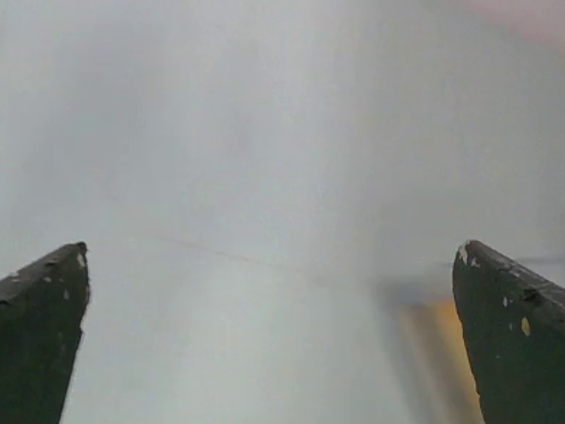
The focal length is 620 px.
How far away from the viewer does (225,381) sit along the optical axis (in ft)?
1.048

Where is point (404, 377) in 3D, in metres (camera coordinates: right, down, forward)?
(0.071, 0.096, 0.367)

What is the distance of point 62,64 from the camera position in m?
0.384

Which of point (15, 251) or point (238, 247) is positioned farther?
point (238, 247)

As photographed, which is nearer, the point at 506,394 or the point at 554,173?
the point at 506,394

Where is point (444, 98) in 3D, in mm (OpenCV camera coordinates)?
(141, -99, 539)

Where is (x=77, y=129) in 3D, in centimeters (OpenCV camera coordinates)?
(-12.2, -4.9, 36.3)

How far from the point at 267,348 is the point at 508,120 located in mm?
348

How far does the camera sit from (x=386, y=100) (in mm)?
504

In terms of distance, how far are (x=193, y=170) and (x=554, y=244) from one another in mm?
296

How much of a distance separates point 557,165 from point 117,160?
0.393 m

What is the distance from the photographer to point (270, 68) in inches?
18.29

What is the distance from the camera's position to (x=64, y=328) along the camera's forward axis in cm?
13.2

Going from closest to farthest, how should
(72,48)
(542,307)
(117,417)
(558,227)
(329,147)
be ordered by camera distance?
(542,307) → (117,417) → (72,48) → (329,147) → (558,227)

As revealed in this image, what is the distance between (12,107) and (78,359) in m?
0.155

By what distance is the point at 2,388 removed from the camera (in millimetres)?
104

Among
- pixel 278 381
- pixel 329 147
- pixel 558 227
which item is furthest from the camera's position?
pixel 558 227

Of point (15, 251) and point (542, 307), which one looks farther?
point (15, 251)

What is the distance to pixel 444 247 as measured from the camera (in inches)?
17.25

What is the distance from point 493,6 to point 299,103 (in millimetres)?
324

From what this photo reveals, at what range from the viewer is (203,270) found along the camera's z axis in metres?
0.349

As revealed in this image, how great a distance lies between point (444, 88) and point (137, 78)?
0.281 m

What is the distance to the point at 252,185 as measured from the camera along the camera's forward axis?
1.300ft
